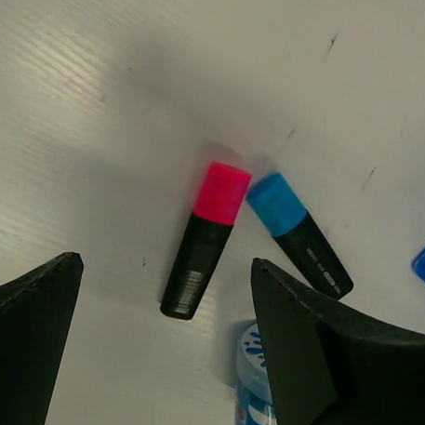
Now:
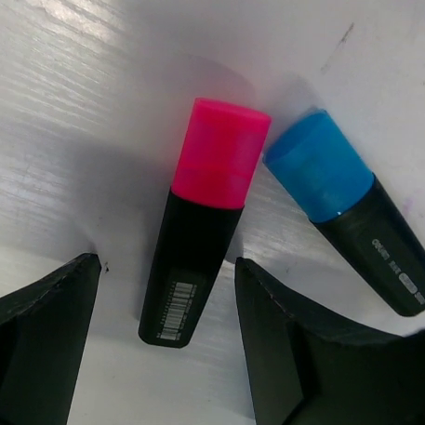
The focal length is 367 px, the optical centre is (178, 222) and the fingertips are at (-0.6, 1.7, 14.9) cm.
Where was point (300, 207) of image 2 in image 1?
[265, 227]
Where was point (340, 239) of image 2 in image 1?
[288, 247]
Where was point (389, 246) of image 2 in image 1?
[317, 253]
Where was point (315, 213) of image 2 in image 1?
[274, 231]
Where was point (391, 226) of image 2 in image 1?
[318, 241]
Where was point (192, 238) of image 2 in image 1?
[203, 242]
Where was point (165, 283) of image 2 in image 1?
[183, 271]
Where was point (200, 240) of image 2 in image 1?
[207, 243]
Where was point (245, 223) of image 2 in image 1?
[232, 236]
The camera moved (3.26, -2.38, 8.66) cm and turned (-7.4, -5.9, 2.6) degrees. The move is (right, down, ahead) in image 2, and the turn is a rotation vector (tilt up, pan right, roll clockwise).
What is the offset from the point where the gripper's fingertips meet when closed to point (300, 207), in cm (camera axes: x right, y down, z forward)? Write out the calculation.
Same point in image 1: (265, 227)
Lens distortion: small
With the camera's turn undone = (265, 227) rotated by (7.4, 5.9, -2.6) degrees = (306, 174)
Disparity in y = 174 - 207 = -33 px
Pixels from centre = 174 - 222 = -48 px
Depth = (focal length * move down - pixels from centre * move ahead) / disparity = (367 * (-2.38) - (-48) * 8.66) / (-33) = (-873.46 - (-415.68)) / (-33) = -457.78 / (-33) = 13.9 cm
Right of the camera = (x - centre x) * depth / focal length = (300 - 178) * 13.9 / 367 = 4.6 cm
Down from the camera = (y - centre y) * depth / focal length = (207 - 222) * 13.9 / 367 = -0.6 cm
From the fingertips = (right, down, depth) - fingertips = (4.6, -0.6, 13.9) - (-0.6, 1.7, 14.9) = (5.2, -2.3, -1.0) cm
Between the fingers? no
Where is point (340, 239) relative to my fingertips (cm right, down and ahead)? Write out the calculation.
Same point in image 1: (288, 247)
Lens distortion: small
With the camera's turn undone = (288, 247) rotated by (7.4, 5.9, -2.6) degrees = (331, 193)
Disparity in y = 193 - 239 = -46 px
Pixels from centre = 193 - 222 = -29 px
Depth = (focal length * move down - pixels from centre * move ahead) / disparity = (367 * (-2.38) - (-29) * 8.66) / (-46) = (-873.46 - (-251.14)) / (-46) = -622.32 / (-46) = 13.5 cm
Right of the camera = (x - centre x) * depth / focal length = (340 - 178) * 13.5 / 367 = 6.0 cm
Down from the camera = (y - centre y) * depth / focal length = (239 - 222) * 13.5 / 367 = 0.6 cm
From the fingertips = (right, down, depth) - fingertips = (6.0, 0.6, 13.5) - (-0.6, 1.7, 14.9) = (6.6, -1.1, -1.4) cm
Between the fingers? no
